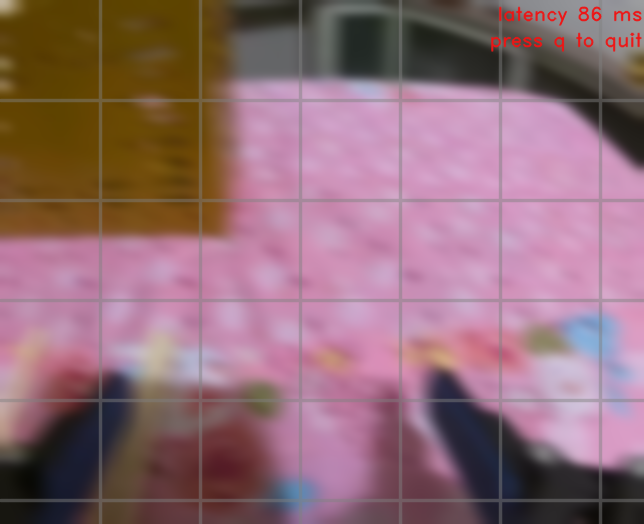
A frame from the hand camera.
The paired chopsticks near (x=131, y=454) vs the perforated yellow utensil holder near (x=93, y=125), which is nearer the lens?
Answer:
The paired chopsticks
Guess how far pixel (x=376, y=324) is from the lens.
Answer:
About 15.9 cm
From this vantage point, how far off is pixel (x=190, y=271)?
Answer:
About 17.2 cm
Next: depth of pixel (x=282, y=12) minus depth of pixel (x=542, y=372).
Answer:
About 86.8 cm
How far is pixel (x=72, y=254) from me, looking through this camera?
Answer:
About 17.2 cm
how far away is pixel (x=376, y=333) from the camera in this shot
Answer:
About 15.6 cm
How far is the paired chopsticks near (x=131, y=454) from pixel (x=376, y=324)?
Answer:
About 10.8 cm
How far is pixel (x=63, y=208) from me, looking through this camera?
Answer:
About 17.0 cm
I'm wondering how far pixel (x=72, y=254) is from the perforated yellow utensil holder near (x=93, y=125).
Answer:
About 7.1 cm
